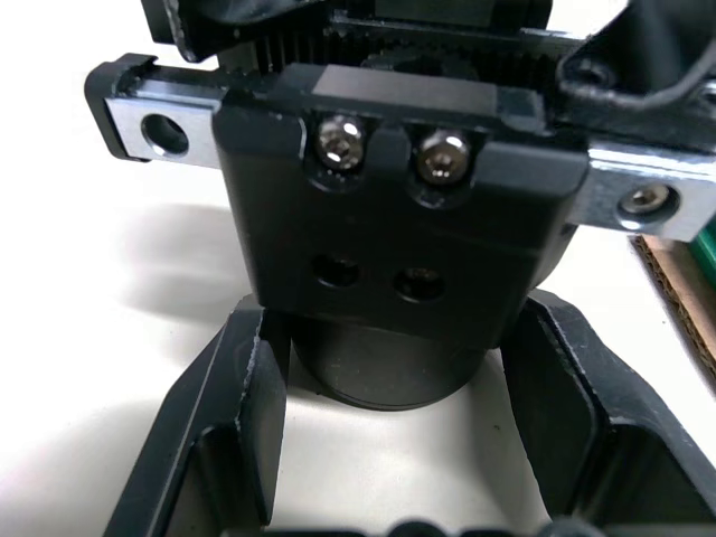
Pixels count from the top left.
Query: distance from camera to the surface at (131, 350)?
Result: 96 mm.
Query: How long would a straight line from the surface at (272, 357) to the surface at (138, 391) be?
Result: 38 mm.
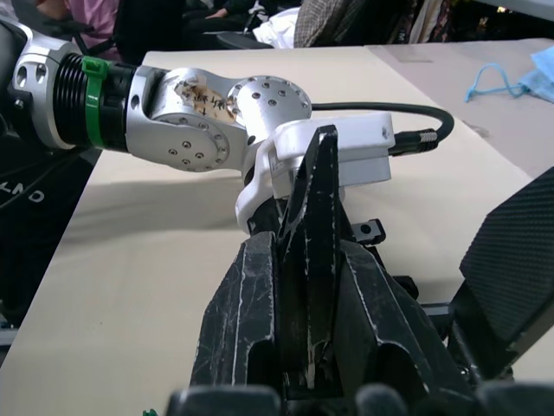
Query: distance from camera to the surface at (440, 130)?
Result: 152 mm.
Query: How long would a straight line from the surface at (144, 132) to the surface at (414, 151) be?
Result: 153 mm.
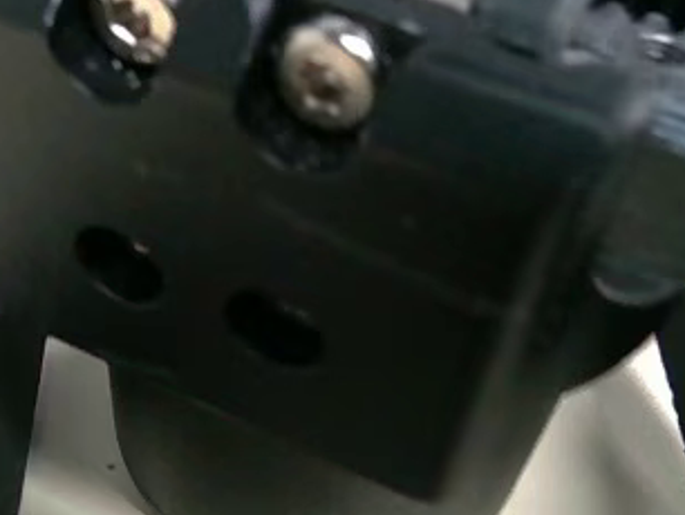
Query: distance from camera to the surface at (166, 500)?
Result: 86 mm.
Query: How long would a straight line from the surface at (79, 258) to the surface at (166, 500) be?
Result: 39 mm.
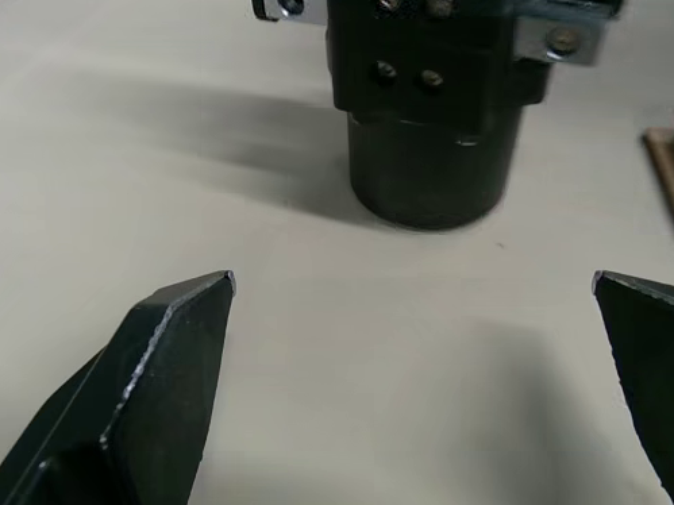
Query: distance from camera to the surface at (180, 354)?
Result: 76 mm.
Query: How long would a straight line from the surface at (180, 354) to the surface at (400, 263) be?
Result: 71 mm.
